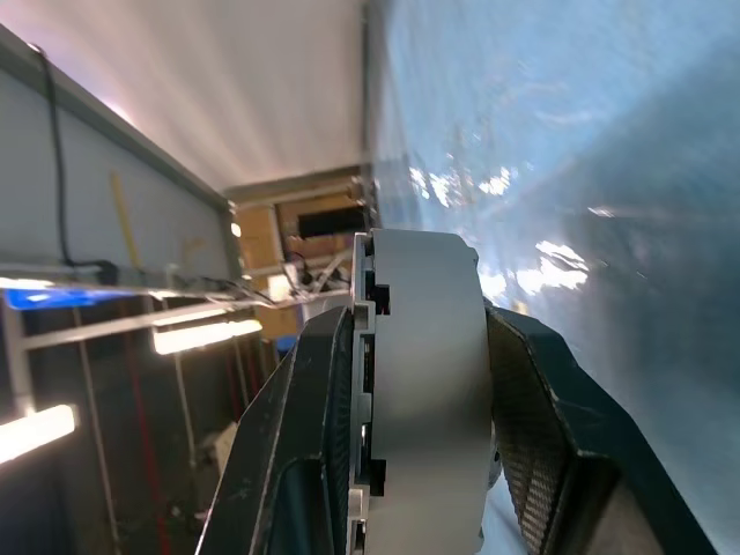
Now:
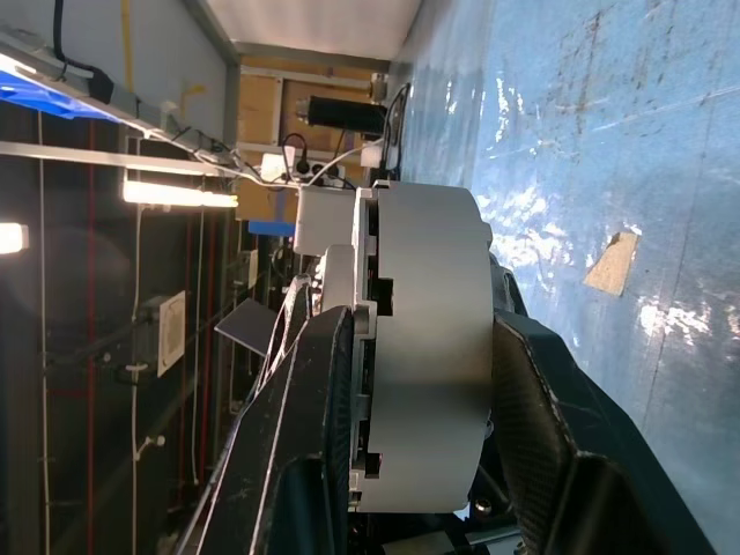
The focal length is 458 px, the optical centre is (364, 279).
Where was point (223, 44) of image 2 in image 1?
[210, 196]
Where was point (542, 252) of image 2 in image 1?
hidden
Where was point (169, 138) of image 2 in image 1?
[179, 293]
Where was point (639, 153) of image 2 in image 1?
[511, 234]
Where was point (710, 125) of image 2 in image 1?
[536, 210]
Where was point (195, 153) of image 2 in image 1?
[207, 297]
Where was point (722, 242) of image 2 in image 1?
[571, 301]
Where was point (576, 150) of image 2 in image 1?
[480, 234]
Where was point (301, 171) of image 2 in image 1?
[306, 283]
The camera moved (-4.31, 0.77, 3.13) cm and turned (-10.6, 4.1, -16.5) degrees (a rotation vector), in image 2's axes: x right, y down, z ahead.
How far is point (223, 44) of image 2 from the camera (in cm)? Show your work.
Match in image 1: (210, 196)
Lens distortion: small
With the camera's turn undone = (210, 196) rotated by (10.6, -4.1, 16.5) degrees = (208, 52)
Parallax in x = 208 - 223 = -15 px
Pixels from centre = 208 - 364 = -156 px
Depth = (focal length · move right - pixels from centre · move ahead) / parallax = (458 · (-4.31) - (-156) · 3.13) / (-15) = (-1973.98 - (-488.28)) / (-15) = -1485.7 / (-15) = 99.0 cm
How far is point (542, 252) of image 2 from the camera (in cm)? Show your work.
Match in image 1: hidden, so can't triangulate
Estimated depth ≈ 23.4 cm
